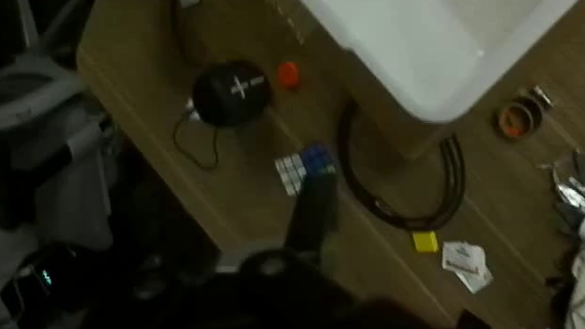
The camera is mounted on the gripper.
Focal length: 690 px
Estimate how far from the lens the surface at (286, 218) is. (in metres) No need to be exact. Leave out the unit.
1.17
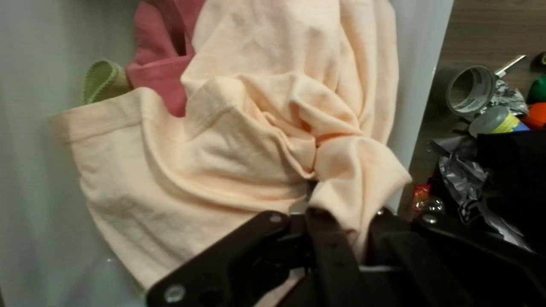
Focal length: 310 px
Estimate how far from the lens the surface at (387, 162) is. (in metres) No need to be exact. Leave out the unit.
0.14
